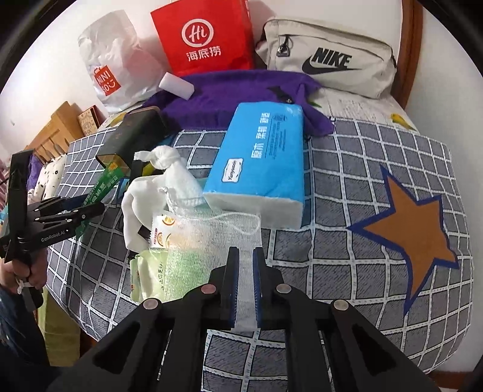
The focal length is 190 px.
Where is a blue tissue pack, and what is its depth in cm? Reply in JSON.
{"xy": [257, 170], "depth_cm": 15.9}
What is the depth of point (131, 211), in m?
0.162
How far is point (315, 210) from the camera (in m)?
0.190
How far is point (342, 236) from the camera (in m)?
0.169
